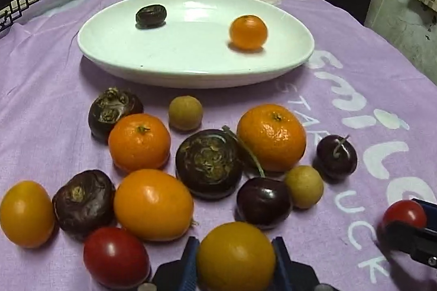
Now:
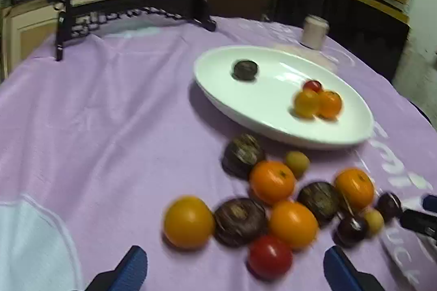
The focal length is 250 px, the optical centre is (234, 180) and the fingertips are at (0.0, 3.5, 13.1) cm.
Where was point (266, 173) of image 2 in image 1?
[121, 133]
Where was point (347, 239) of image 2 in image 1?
[255, 216]
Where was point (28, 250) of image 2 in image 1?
out of view
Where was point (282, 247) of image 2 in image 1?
[127, 239]
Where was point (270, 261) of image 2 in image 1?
[106, 263]
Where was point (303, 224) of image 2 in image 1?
[164, 202]
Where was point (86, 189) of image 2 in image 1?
out of view
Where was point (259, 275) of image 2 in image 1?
[98, 281]
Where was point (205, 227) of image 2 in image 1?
[41, 218]
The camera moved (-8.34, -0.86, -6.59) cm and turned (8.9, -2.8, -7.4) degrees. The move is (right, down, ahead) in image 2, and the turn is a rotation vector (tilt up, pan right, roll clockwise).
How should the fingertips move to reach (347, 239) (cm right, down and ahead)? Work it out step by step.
In image 1: (255, 216)
Lens distortion: too large to triangulate
Depth by eye ≈ 19.1 cm
Right of the camera ≈ 9.5 cm
Down from the camera ≈ 5.0 cm
From the fingertips = (right, down, depth) - fingertips = (9.5, 5.0, 19.1) - (0.0, 3.5, 13.1) = (9.5, 1.5, 6.0) cm
Between the fingers? no
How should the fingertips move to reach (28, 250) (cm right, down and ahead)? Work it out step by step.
In image 1: out of view, so can't triangulate
Depth by eye ≈ 13.4 cm
Right of the camera ≈ -15.4 cm
Down from the camera ≈ 5.3 cm
From the fingertips = (right, down, depth) - fingertips = (-15.4, 5.3, 13.4) - (0.0, 3.5, 13.1) = (-15.4, 1.8, 0.3) cm
Between the fingers? no
